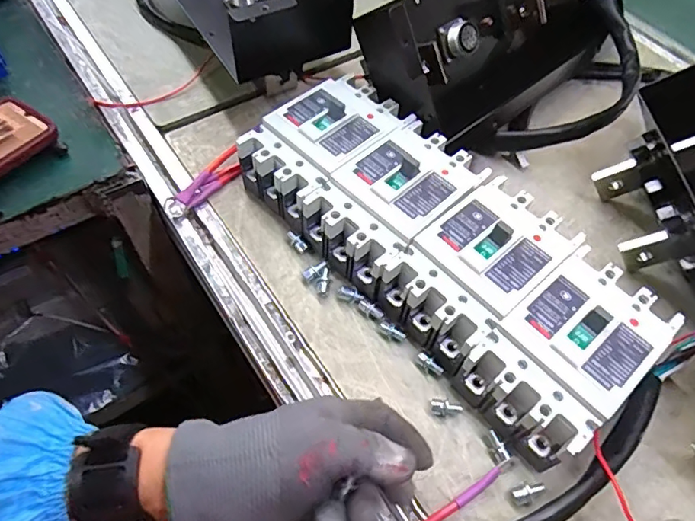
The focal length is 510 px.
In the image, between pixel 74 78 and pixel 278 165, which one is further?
pixel 74 78

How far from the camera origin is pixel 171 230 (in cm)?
48.9

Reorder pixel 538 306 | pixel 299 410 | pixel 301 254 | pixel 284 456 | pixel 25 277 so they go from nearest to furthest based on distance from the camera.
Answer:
pixel 284 456 → pixel 299 410 → pixel 538 306 → pixel 301 254 → pixel 25 277

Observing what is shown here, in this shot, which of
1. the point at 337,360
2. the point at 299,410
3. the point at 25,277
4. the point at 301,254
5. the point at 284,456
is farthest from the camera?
the point at 25,277

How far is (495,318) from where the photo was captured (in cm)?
37.1

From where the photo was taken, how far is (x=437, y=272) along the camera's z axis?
1.293 ft

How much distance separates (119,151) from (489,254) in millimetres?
363

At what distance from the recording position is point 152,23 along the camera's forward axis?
629 millimetres

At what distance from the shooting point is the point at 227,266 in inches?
18.70

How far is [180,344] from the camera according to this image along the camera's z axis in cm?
79.2

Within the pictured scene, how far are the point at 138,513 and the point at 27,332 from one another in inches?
25.51

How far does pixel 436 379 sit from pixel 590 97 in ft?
1.383

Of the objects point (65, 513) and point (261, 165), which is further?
point (261, 165)

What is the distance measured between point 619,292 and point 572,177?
7.45 inches

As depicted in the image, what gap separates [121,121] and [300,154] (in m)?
0.228

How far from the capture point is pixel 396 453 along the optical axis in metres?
0.292

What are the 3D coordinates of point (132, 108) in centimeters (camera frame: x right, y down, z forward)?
(-23.5, -16.7, 55.7)

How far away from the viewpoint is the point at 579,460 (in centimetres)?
36.7

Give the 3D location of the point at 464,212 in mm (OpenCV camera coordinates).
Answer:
(97, -40, 418)

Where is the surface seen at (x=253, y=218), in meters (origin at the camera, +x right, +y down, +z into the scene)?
(-0.091, -0.040, 0.489)

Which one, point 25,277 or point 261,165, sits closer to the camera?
point 261,165

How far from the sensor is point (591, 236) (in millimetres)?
498

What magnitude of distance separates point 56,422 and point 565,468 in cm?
34.0
